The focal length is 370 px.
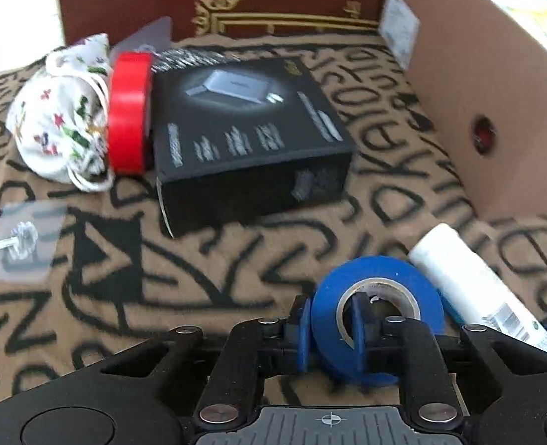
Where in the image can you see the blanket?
[114,301]

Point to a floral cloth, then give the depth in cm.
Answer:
(59, 117), 17.4 cm

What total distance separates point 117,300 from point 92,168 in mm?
72

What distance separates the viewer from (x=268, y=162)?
0.562 ft

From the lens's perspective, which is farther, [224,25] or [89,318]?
[224,25]

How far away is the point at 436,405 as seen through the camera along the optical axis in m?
0.058

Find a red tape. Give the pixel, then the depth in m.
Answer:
(129, 112), 0.175 m

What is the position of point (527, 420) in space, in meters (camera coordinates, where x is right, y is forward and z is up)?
(0.043, 0.047, -0.036)

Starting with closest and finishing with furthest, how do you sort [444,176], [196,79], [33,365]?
1. [33,365]
2. [196,79]
3. [444,176]

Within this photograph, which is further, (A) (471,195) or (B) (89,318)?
(A) (471,195)

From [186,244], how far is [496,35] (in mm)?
213

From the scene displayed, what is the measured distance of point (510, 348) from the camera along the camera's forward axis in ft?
0.249

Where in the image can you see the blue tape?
(376, 316)

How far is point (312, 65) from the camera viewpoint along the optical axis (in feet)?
1.007

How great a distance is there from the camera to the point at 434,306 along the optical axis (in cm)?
13.8

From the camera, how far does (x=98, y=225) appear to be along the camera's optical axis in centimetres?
19.6

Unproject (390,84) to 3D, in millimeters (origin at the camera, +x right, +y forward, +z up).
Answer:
(100, 297, 121)

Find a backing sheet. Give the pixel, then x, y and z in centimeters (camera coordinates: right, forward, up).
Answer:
(22, 241), at (-15.2, 18.6, -1.2)

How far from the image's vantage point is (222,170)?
0.167 m

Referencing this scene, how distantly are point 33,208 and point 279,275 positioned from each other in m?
0.162

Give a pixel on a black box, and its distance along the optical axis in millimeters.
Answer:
(249,137), 179 millimeters

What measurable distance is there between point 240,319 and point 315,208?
7.7 cm

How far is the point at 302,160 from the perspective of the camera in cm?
17.6
